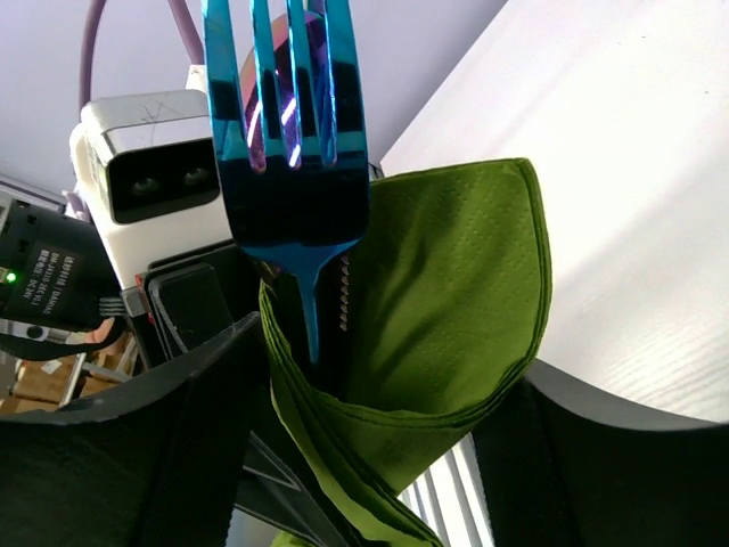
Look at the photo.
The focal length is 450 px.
how far r the fingers from the fork
Options: 0.137 metres | 0.015 metres | 0.066 metres | 0.032 metres
=> 0.066 metres
How far do the fingertips need to slide left or right to match up with the small black label?
Options: left: 0.134 metres | right: 0.134 metres
=> left: 0.134 metres
if the hand moves 0.03 metres straight ahead, does it still fall short of the small black label
Options: No | Yes
=> Yes
